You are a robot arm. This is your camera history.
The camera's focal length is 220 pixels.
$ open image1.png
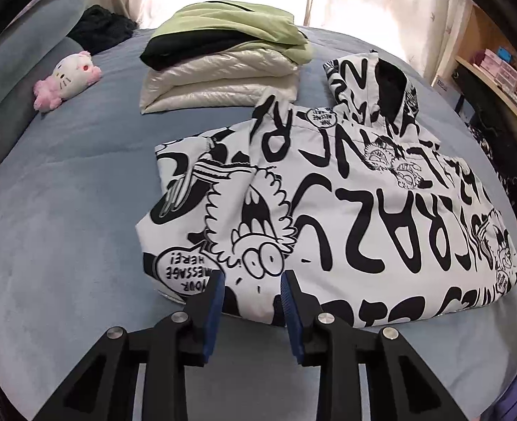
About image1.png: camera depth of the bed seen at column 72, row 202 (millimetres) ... 220
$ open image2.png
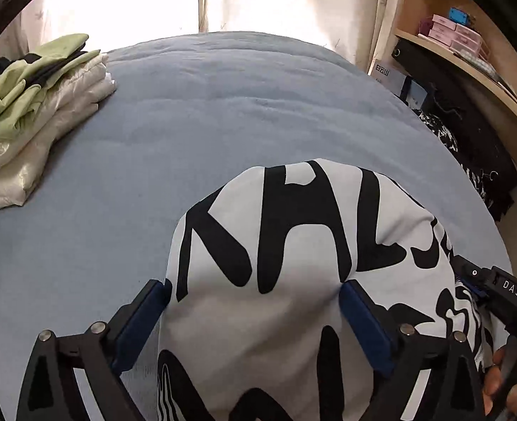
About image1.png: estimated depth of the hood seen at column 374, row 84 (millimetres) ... 364
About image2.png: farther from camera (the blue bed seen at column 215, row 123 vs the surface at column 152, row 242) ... blue bed seen at column 215, row 123
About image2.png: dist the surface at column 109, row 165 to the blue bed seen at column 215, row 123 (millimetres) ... 125
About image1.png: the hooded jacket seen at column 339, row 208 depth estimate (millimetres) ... 228
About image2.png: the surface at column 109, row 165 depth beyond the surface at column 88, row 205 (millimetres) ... 29
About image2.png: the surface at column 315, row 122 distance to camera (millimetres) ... 270
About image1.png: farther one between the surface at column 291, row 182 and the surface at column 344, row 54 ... surface at column 344, row 54
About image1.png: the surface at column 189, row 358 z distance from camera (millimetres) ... 62
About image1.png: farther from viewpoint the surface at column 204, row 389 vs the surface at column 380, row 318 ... surface at column 380, row 318
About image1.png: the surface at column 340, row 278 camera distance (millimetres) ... 179
